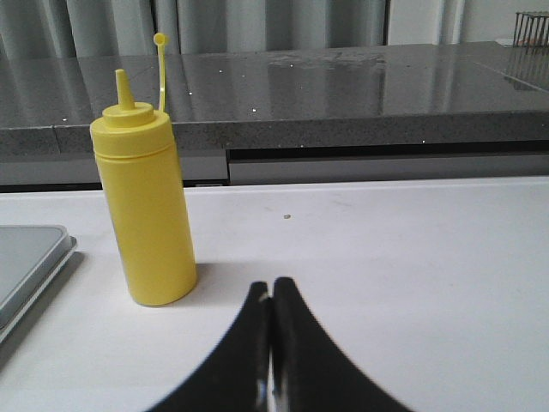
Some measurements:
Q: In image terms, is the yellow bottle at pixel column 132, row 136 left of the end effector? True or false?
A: True.
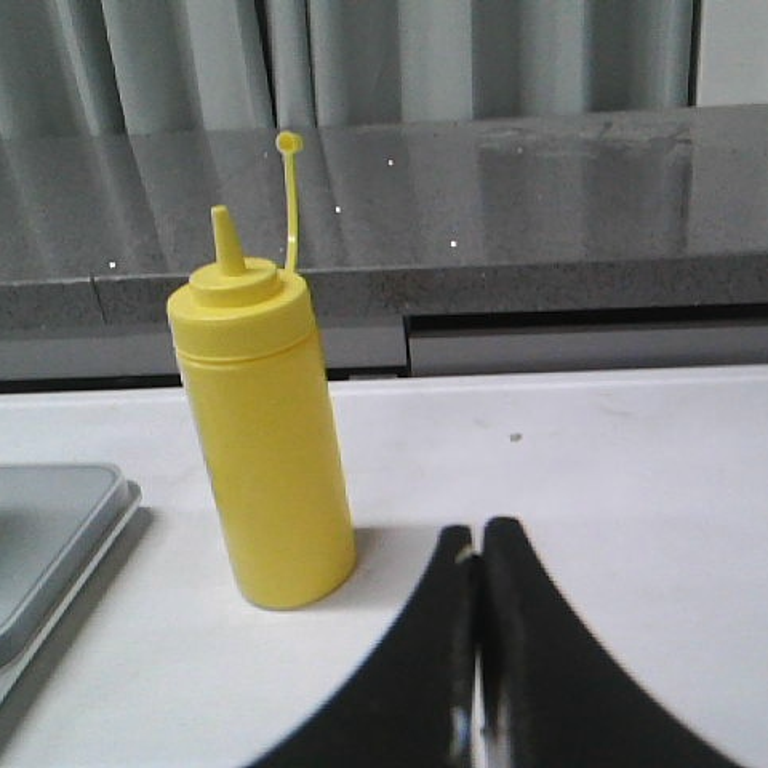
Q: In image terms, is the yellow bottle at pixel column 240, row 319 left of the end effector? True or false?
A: True.
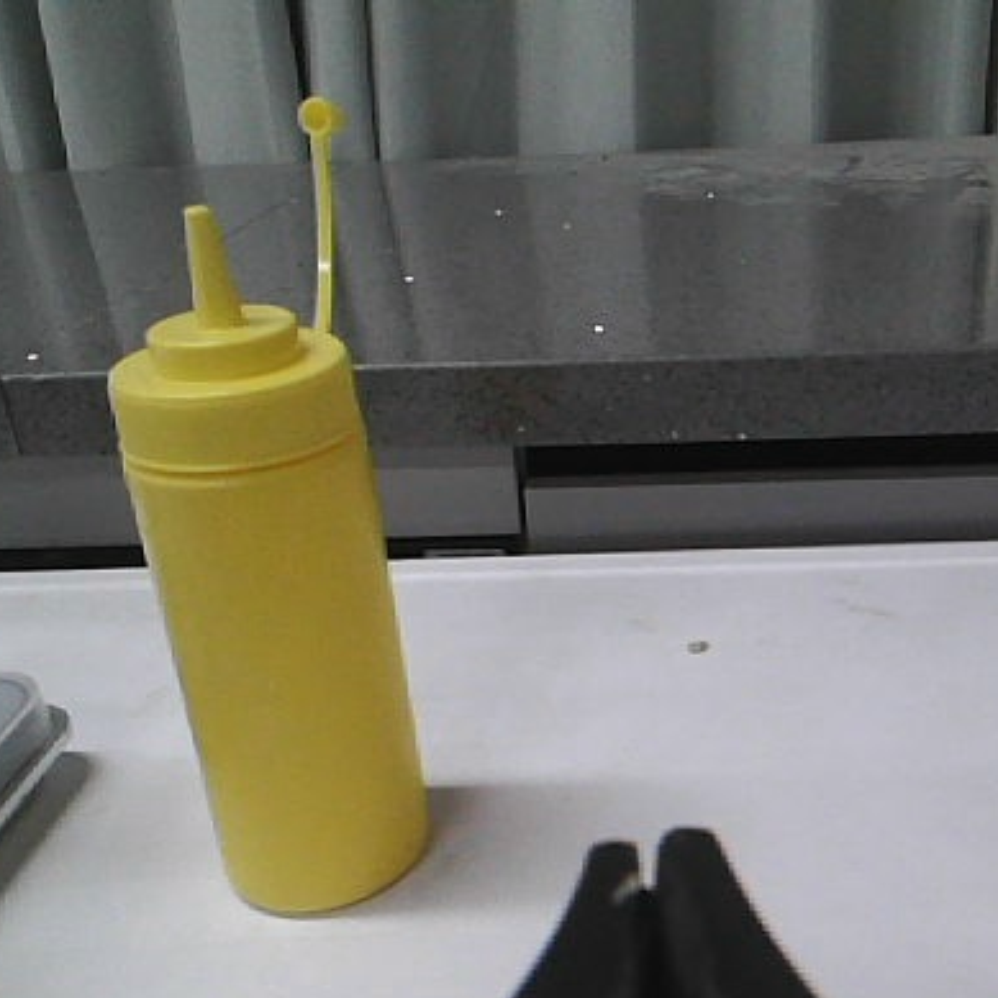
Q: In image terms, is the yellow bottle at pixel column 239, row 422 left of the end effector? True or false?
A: True.
